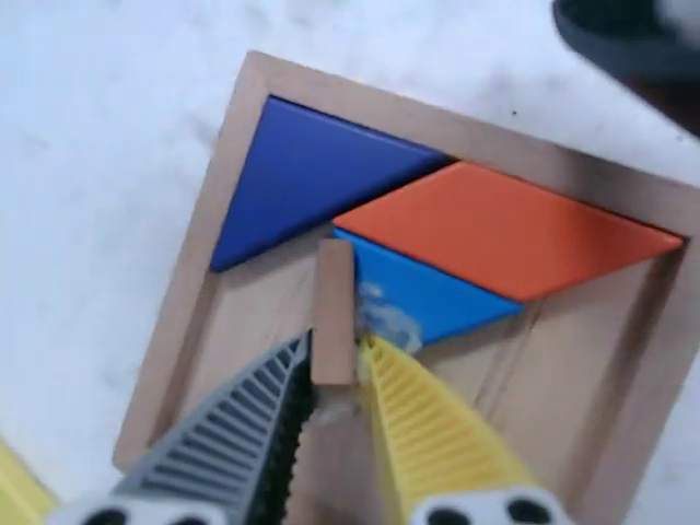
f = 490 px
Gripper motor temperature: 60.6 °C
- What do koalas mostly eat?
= Koalas mostly eat eucalyptus leaves.
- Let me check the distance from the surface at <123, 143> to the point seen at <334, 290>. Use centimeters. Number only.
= 8.7
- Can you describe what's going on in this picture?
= A gripper with one grey ribbed finger and one yellow ribbed finger is reaching over a shallow wooden tray on a pale surface. The tray is partly filled with flat, brightly coloured puzzle pieces, and a narrow brown piece is between the fingertips. A dark object pokes into the top right corner.
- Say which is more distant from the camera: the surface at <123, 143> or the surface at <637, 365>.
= surface at <123, 143>
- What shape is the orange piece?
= The orange piece is a parallelogram.
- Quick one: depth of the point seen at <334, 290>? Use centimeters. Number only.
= 11.1
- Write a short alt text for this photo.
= A two-fingered gripper working over a wooden tray of colourful puzzle pieces.
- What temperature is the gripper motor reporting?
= The gripper motor is reporting 60.6 °C.
